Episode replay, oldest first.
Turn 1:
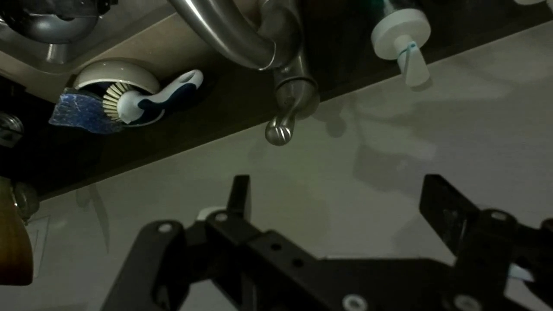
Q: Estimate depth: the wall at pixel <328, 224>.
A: about 392mm
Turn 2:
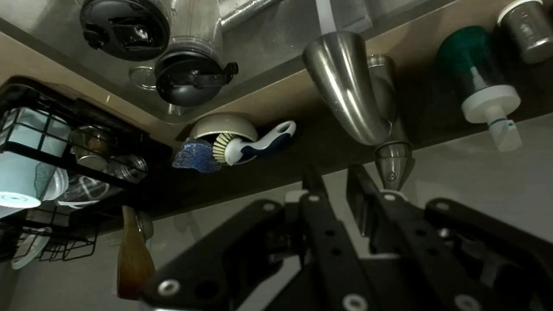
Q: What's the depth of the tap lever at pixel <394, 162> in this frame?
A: about 390mm
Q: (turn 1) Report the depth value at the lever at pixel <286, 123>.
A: about 270mm
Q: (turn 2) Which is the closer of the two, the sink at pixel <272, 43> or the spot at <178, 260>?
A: the spot at <178, 260>
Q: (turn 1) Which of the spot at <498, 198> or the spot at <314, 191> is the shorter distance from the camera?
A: the spot at <498, 198>
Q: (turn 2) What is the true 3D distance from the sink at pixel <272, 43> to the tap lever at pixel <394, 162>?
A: about 286mm
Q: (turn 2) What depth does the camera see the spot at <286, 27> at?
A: about 527mm
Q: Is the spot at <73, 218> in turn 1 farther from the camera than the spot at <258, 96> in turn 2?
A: yes
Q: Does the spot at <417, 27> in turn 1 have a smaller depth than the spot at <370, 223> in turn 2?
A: no
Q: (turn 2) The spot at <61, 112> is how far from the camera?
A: about 491mm
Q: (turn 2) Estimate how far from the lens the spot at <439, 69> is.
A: about 467mm
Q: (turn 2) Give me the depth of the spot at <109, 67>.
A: about 479mm
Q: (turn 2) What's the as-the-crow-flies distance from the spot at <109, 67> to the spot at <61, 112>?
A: about 105mm
